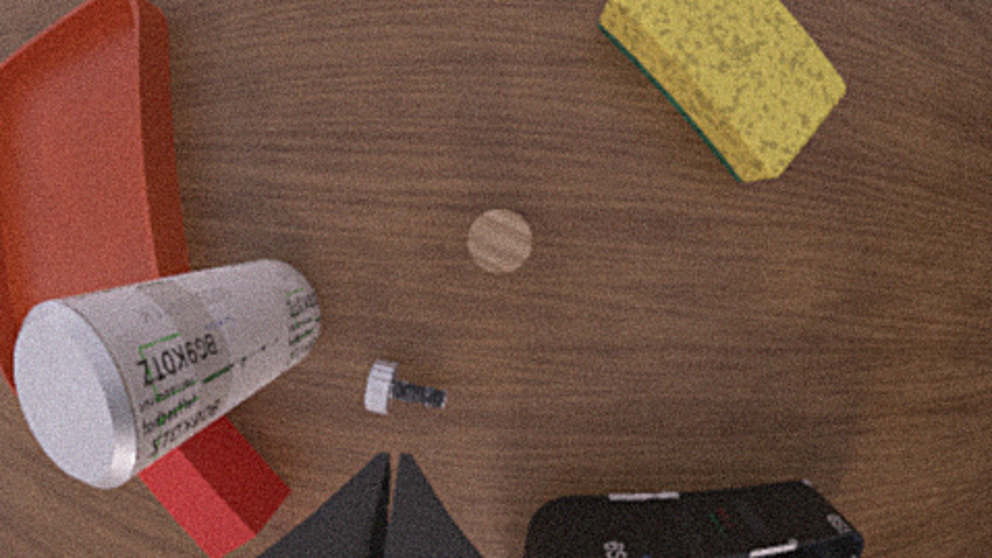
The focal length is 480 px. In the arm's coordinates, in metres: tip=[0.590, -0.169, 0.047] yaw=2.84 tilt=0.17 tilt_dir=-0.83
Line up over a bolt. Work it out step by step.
Bolt: at (389, 388)
Spot straight below the gripper: (440, 368)
Error right in the image ≈ -0.018 m
Error up in the image ≈ -0.005 m
Image right, in the arm's axes = (cos(yaw), sin(yaw)) = (cos(2.84), sin(2.84)) = (-0.955, 0.297)
Image up, in the arm's axes = (-sin(yaw), cos(yaw)) = (-0.297, -0.955)
Move = error right * image right + error up * image up = -0.018 * (-0.955, 0.297) + (-0.005) * (-0.297, -0.955) = (0.019, -0.001) m
New position = tip + move = (0.590, -0.169) + (0.019, -0.001) = (0.609, -0.170) m
Distance to move = sqrt(0.019^2 + (-0.001)^2) = 0.019 m
Lined up before moving (within 0.02 m)? 0.019 < 0.02, so yes
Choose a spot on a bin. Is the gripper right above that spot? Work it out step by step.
Bin: at (685, 540)
Spot straight below the gripper: (440, 368)
Error right in the image ≈ 0.115 m
Error up in the image ≈ -0.068 m
Image right, in the arm's axes = (cos(yaw), sin(yaw)) = (cos(2.84), sin(2.84)) = (-0.955, 0.297)
Image up, in the arm's axes = (-sin(yaw), cos(yaw)) = (-0.297, -0.955)
Move = error right * image right + error up * image up = 0.115 * (-0.955, 0.297) + (-0.068) * (-0.297, -0.955) = (-0.090, 0.099) m
New position = tip + move = (0.590, -0.169) + (-0.090, 0.099) = (0.500, -0.070) m
Distance to move = sqrt((-0.090)^2 + 0.099^2) = 0.134 m
Lined up (within 0.02 m)? 0.134 >= 0.02, so no
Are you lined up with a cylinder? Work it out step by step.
Cylinder: at (499, 241)
Spot straight below the gripper: (440, 368)
Error right in the image ≈ 0.026 m
Error up in the image ≈ 0.061 m
Image right, in the arm's axes = (cos(yaw), sin(yaw)) = (cos(2.84), sin(2.84)) = (-0.955, 0.297)
Image up, in the arm's axes = (-sin(yaw), cos(yaw)) = (-0.297, -0.955)
Move = error right * image right + error up * image up = 0.026 * (-0.955, 0.297) + 0.061 * (-0.297, -0.955) = (-0.043, -0.051) m
New position = tip + move = (0.590, -0.169) + (-0.043, -0.051) = (0.547, -0.220) m
Distance to move = sqrt((-0.043)^2 + (-0.051)^2) = 0.067 m
Lined up (within 0.02 m)? 0.067 >= 0.02, so no
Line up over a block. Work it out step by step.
Block: at (216, 488)
Spot straight below the gripper: (440, 368)
Error right in the image ≈ -0.101 m
Error up in the image ≈ -0.059 m
Image right, in the arm's axes = (cos(yaw), sin(yaw)) = (cos(2.84), sin(2.84)) = (-0.955, 0.297)
Image up, in the arm's axes = (-sin(yaw), cos(yaw)) = (-0.297, -0.955)
Move = error right * image right + error up * image up = -0.101 * (-0.955, 0.297) + (-0.059) * (-0.297, -0.955) = (0.114, 0.026) m
New position = tip + move = (0.590, -0.169) + (0.114, 0.026) = (0.704, -0.143) m
Distance to move = sqrt(0.114^2 + 0.026^2) = 0.117 m
Lined up before moving (within 0.02 m)? 0.117 >= 0.02, so no
